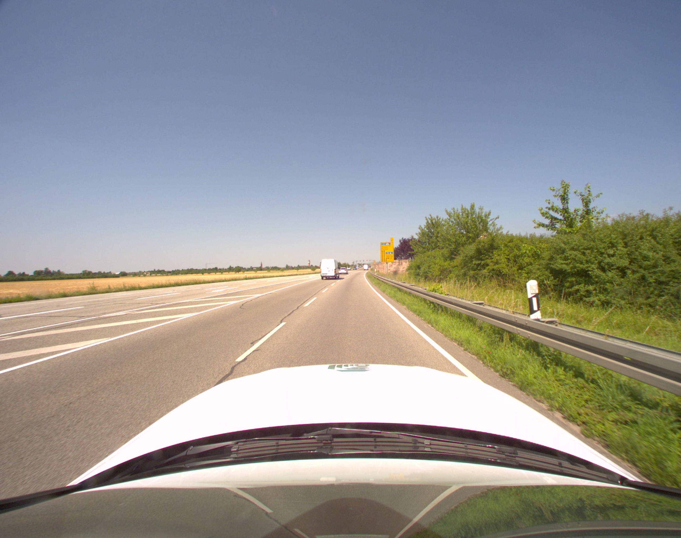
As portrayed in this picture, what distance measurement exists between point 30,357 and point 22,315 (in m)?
7.38

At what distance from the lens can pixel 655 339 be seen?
4.85 metres

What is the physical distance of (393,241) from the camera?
121 ft

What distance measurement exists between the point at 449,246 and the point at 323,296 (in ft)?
39.0

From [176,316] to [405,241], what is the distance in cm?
4211

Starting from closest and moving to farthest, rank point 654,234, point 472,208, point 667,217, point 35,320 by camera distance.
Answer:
point 654,234, point 667,217, point 35,320, point 472,208

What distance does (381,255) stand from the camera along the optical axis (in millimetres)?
37103

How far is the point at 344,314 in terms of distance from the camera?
331 inches

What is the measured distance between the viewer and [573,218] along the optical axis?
1011 cm

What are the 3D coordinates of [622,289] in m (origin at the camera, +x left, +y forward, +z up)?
(-7.36, 6.77, -0.59)

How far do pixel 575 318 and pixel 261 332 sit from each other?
26.4ft

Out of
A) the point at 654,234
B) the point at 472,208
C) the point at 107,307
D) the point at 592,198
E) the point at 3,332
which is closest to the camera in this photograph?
the point at 3,332

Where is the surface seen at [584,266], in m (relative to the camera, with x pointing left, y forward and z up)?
(-6.82, 7.27, 0.03)

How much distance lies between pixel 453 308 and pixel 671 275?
5061mm

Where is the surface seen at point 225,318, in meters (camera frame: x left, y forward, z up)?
(3.74, 7.93, -1.57)

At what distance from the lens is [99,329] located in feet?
21.5

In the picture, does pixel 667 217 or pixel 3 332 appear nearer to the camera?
pixel 3 332

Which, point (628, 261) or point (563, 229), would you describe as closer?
point (628, 261)

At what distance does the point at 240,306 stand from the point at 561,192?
13760 millimetres

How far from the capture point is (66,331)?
249 inches

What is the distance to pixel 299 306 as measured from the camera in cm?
1036

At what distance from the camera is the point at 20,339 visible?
18.6 ft

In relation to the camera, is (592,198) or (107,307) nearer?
(592,198)
